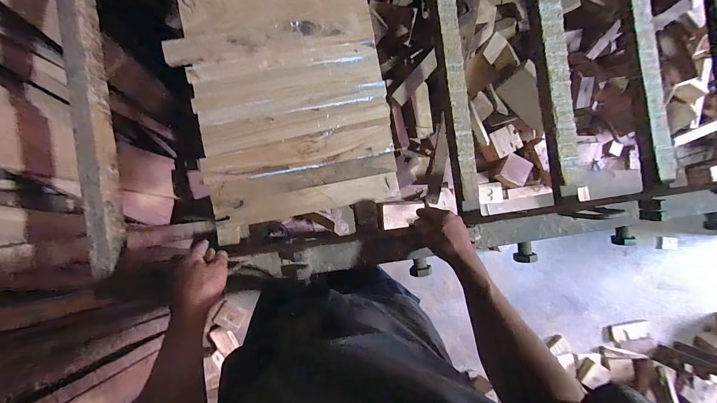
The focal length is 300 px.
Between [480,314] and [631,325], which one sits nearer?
[480,314]

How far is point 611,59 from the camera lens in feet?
4.136

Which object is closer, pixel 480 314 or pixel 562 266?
pixel 480 314

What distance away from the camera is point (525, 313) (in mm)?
1454

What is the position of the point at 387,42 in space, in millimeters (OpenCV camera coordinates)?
(112, -625, 1186)

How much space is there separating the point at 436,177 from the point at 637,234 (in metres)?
1.059

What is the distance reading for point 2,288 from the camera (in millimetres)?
805

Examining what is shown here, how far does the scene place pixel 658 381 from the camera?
139.7 cm

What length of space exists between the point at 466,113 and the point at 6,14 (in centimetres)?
122.0

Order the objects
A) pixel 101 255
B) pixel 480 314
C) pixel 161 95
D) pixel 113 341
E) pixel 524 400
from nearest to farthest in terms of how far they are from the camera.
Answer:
pixel 524 400 → pixel 480 314 → pixel 101 255 → pixel 113 341 → pixel 161 95

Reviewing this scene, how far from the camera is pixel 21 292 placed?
84.1cm

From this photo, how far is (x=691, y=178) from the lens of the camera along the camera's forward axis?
1550mm

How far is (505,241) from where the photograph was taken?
66.1 centimetres

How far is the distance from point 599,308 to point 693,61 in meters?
1.127

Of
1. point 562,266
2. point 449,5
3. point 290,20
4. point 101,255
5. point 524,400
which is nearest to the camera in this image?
point 524,400

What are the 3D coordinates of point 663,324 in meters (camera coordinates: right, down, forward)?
(1.468, 0.591, 1.451)

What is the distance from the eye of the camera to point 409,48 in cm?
113.7

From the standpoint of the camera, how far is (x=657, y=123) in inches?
29.06

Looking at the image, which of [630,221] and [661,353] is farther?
[661,353]

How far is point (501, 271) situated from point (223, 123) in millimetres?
1375

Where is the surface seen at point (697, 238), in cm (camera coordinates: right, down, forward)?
(161.3, 17.7, 143.3)

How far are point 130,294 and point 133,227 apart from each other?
0.236 meters

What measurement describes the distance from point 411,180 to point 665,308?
4.669 ft
